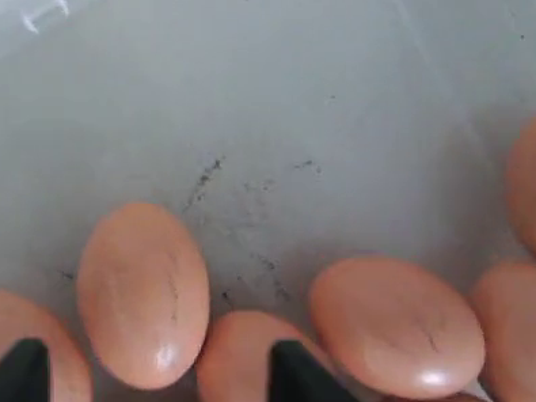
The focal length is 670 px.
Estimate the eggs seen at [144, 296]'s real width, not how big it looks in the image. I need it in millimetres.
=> Around 41 mm.
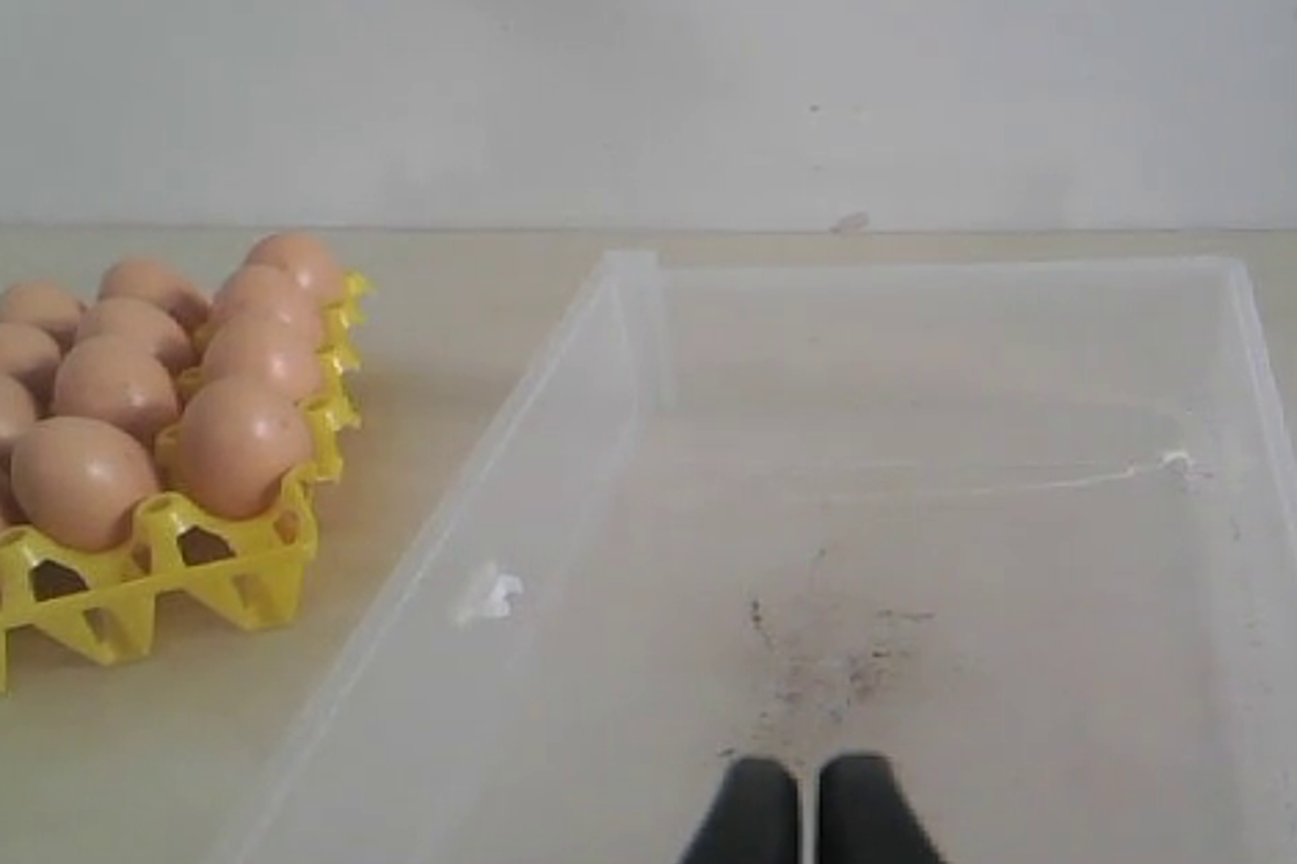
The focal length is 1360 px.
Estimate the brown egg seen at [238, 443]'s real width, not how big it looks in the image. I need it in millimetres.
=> Around 46 mm.
